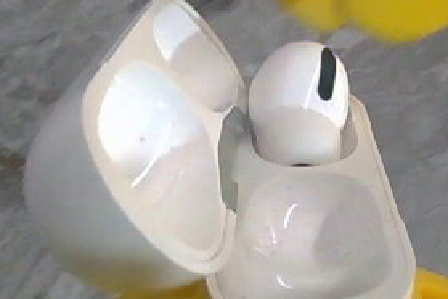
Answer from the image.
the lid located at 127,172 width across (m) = 0.021
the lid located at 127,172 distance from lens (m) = 0.060
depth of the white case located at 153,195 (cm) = 6.0
